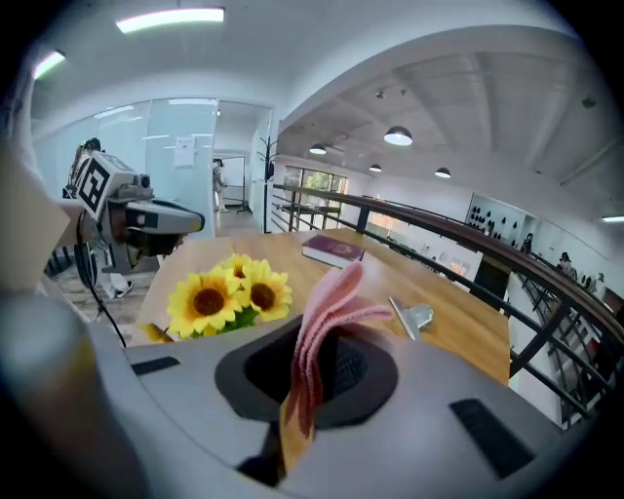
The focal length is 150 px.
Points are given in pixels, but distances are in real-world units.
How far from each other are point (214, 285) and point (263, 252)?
399 mm

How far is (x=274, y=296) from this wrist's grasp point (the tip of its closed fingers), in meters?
0.09

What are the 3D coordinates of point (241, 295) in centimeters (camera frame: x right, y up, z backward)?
(-8.0, -5.7, -15.1)

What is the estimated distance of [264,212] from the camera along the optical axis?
2480mm

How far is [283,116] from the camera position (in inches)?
78.19

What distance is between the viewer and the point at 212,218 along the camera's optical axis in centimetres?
221.0

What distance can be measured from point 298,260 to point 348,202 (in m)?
0.80

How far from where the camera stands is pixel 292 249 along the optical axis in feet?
1.98

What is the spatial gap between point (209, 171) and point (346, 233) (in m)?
2.35

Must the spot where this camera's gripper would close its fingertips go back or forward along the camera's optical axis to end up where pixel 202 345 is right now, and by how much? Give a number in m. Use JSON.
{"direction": "back", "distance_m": 0.056}

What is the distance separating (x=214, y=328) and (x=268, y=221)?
264.8 cm

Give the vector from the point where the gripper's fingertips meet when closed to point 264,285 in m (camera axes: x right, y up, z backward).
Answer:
(-0.054, 0.002, -0.073)

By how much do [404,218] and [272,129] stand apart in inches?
99.26

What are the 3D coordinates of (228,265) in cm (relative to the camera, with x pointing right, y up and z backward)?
(-11.2, -2.8, -18.0)

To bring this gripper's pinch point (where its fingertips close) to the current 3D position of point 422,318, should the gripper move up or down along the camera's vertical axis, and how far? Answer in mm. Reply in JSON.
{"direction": "down", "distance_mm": 123}

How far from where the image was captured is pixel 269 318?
0.15 m

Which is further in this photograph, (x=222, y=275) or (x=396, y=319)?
(x=396, y=319)

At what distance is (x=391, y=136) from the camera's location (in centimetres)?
207.2

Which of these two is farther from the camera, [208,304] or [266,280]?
[266,280]

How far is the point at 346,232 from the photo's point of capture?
0.92 metres

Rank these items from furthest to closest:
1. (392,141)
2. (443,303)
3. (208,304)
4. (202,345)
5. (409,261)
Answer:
(392,141)
(409,261)
(443,303)
(208,304)
(202,345)

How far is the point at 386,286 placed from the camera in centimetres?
44.3

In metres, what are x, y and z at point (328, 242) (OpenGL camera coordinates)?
(0.063, 0.011, -0.605)

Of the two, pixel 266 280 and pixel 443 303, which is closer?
pixel 266 280

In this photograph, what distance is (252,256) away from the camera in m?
0.51

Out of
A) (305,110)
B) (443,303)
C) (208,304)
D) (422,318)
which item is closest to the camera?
(208,304)

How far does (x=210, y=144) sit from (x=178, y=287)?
8.739ft
